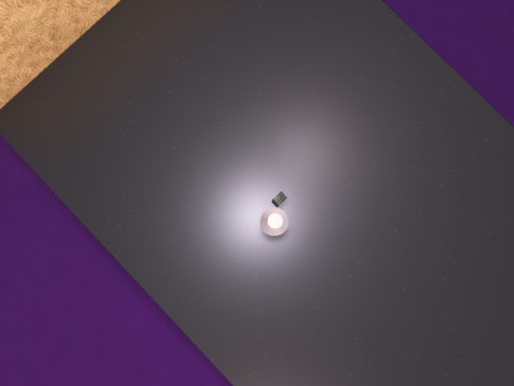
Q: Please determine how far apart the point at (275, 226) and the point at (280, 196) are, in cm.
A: 12 cm
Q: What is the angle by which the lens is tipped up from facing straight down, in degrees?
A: 5 degrees
